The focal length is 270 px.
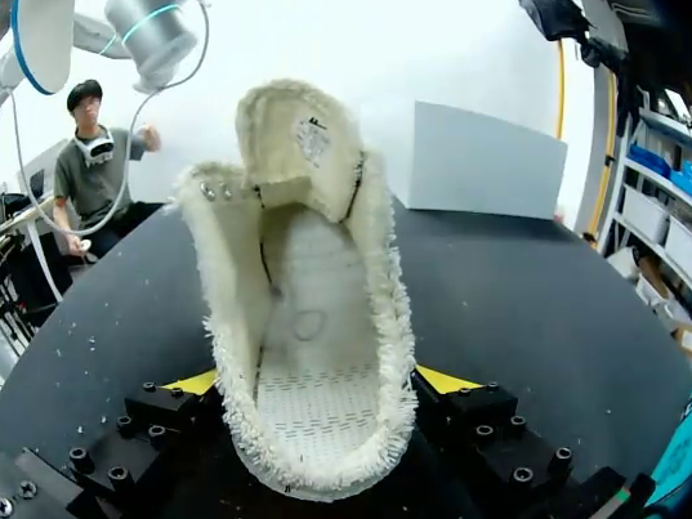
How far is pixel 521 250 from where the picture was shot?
0.264m

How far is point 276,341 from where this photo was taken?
122 millimetres

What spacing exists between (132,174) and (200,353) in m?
1.807

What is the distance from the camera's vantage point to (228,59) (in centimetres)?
109.1

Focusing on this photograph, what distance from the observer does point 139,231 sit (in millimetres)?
290

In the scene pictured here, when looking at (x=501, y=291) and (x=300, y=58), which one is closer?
(x=501, y=291)

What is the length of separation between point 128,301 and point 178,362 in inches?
3.70

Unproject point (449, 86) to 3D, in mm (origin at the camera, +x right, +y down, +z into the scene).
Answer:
(626, -1023, 1295)

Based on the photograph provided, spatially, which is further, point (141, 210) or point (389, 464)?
point (141, 210)

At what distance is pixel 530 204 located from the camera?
1.181 feet

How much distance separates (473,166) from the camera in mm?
324

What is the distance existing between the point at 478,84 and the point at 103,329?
6.243 ft

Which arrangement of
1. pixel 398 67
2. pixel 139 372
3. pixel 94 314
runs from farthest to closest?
1. pixel 398 67
2. pixel 94 314
3. pixel 139 372

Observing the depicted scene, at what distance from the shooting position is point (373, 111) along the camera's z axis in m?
0.470

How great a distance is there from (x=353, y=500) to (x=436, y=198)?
1.126ft

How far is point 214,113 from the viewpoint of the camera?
4.034 feet

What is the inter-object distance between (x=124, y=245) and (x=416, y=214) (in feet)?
1.222

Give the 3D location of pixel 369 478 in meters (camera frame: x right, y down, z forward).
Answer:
(0.009, 0.066, 0.062)

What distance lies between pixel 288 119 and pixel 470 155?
271mm

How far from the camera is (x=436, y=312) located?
17.4 cm

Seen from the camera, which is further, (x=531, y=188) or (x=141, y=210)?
(x=141, y=210)

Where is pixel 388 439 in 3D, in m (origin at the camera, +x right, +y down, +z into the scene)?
(0.014, 0.056, 0.071)

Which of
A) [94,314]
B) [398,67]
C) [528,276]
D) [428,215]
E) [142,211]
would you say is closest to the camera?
[94,314]
